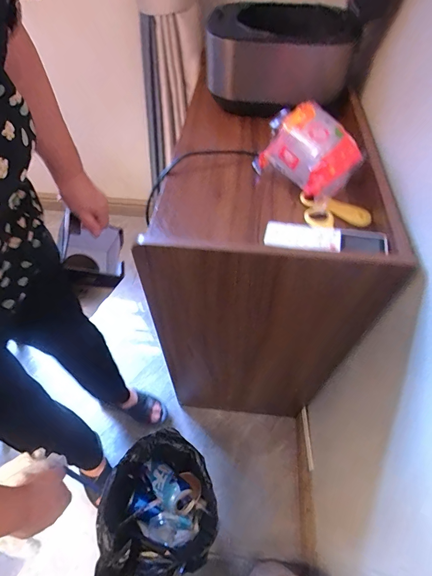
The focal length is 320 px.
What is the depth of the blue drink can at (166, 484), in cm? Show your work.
Endpoints: (144, 468), (191, 509)
Actual size ≈ 14.4 cm
Apparent size = √((191 - 144)² + (509 - 468)²) = 62 px
Distance = focal length × actual size / apparent size = 320 × 14.4 / 62 = 74.3 cm
